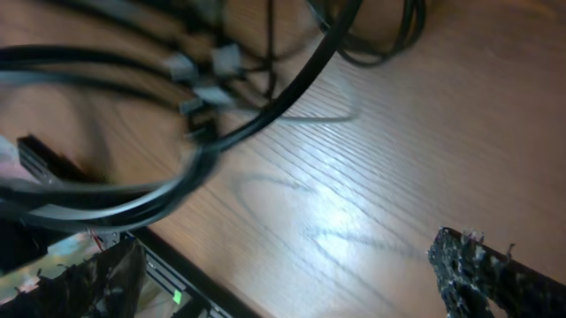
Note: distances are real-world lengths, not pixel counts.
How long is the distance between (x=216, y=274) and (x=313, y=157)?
0.727 ft

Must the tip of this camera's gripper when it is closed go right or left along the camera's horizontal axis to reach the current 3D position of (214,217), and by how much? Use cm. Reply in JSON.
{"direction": "left", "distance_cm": 7.9}

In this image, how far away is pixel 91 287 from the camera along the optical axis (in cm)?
7.5

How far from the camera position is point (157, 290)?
426 millimetres

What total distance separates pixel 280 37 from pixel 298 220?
170 mm

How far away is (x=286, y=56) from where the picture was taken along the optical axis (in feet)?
0.80

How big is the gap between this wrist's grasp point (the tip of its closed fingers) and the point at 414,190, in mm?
164

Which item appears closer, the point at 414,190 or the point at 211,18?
the point at 414,190

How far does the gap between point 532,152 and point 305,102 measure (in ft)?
0.52

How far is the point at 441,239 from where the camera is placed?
0.09 metres

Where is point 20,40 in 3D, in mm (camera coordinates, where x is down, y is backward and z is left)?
(-188, -453, 413)

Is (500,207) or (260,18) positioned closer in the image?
(500,207)

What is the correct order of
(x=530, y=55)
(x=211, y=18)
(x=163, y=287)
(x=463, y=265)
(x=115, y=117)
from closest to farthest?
(x=463, y=265), (x=530, y=55), (x=211, y=18), (x=115, y=117), (x=163, y=287)

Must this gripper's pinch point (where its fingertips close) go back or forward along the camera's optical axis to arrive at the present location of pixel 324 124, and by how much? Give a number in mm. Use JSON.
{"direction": "forward", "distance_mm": 148}

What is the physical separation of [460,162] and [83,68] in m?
0.46

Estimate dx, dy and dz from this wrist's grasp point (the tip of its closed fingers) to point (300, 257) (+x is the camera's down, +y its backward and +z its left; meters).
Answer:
(0.068, -0.201, -0.021)

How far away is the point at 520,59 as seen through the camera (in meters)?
0.17

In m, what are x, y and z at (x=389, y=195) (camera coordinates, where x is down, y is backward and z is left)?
(0.031, -0.232, -0.089)

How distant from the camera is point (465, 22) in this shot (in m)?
0.18

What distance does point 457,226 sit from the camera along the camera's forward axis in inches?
8.39

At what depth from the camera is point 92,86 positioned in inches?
15.47

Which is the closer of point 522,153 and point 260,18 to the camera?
point 522,153

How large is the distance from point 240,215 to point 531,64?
274 mm

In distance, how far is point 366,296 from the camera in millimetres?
269

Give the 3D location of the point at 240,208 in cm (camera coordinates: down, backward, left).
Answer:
(5.6, -31.8, 4.4)

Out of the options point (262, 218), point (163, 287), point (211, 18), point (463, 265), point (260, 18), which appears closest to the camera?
point (463, 265)

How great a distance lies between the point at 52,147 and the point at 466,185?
617mm
